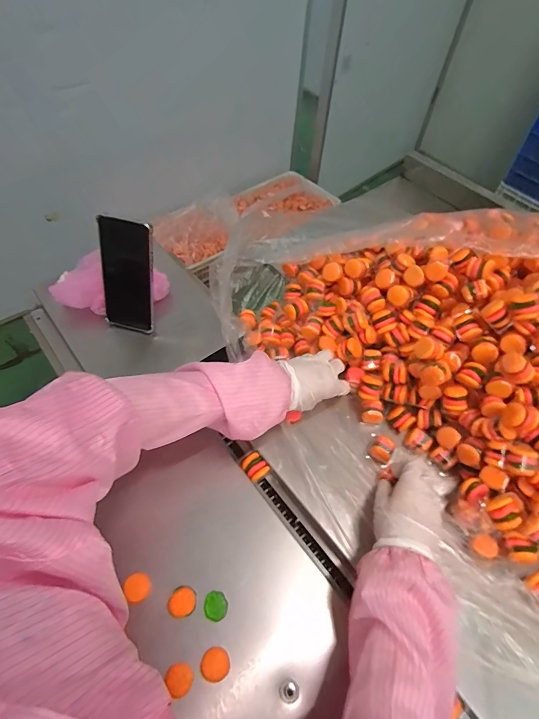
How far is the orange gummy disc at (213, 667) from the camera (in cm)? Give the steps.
Edges: (215, 647), (215, 683)
Physical size ≈ 3.8 cm
Apparent size = 683 - 647 = 36 px
Focal length ≈ 380 px
Distance from the camera = focal length · physical size / apparent size = 380 · 3.8 / 36 = 40.1 cm
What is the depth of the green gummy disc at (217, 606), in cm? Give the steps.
Edges: (215, 590), (215, 622)
Physical size ≈ 3.5 cm
Apparent size = 622 - 590 = 32 px
Distance from the camera = focal length · physical size / apparent size = 380 · 3.5 / 32 = 41.6 cm
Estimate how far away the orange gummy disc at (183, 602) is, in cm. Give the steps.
Edges: (181, 586), (181, 618)
Physical size ≈ 3.5 cm
Apparent size = 618 - 586 = 32 px
Distance from the camera = focal length · physical size / apparent size = 380 · 3.5 / 32 = 41.6 cm
